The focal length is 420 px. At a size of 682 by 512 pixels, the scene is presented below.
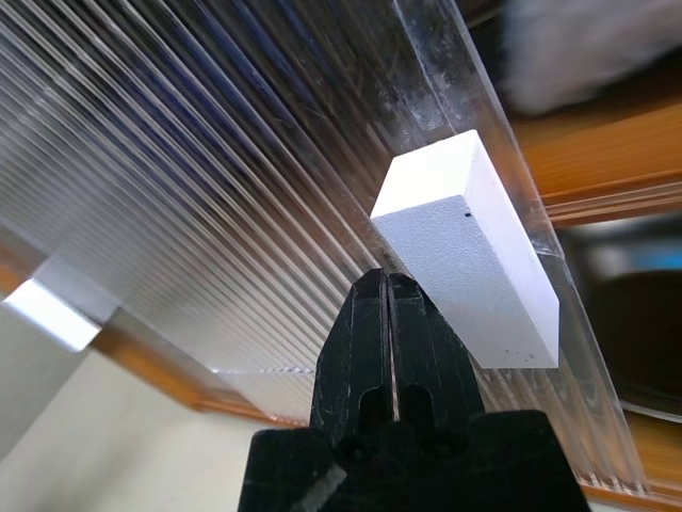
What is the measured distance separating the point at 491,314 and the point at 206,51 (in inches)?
4.20

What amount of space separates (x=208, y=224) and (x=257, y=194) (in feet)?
0.09

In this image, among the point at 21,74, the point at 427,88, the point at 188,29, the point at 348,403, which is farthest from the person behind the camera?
the point at 21,74

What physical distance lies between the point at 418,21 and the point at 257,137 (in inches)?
2.55

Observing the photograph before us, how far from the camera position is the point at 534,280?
0.09 m

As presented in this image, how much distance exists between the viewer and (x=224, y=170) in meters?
0.16

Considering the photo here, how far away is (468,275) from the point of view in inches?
3.28

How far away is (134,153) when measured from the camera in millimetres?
154

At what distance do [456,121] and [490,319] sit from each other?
0.05 metres

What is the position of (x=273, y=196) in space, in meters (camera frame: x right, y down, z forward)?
(-0.023, -0.022, 0.157)

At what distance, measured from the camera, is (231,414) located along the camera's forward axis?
352 mm

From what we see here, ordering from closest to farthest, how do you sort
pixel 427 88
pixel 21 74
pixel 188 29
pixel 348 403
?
pixel 348 403
pixel 427 88
pixel 188 29
pixel 21 74

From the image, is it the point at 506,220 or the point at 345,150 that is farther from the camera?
the point at 345,150

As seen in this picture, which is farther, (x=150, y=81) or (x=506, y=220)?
(x=150, y=81)

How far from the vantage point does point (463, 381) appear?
71 mm

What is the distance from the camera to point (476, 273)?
8.2cm

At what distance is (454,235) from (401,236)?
0.01 metres

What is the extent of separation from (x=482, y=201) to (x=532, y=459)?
0.146 feet

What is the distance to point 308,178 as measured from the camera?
142 millimetres

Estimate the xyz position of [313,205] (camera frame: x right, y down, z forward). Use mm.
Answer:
(-8, -18, 152)

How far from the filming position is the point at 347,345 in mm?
83

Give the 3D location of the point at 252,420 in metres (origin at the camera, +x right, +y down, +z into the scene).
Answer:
(-0.067, 0.134, 0.334)

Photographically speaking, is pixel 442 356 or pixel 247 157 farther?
pixel 247 157
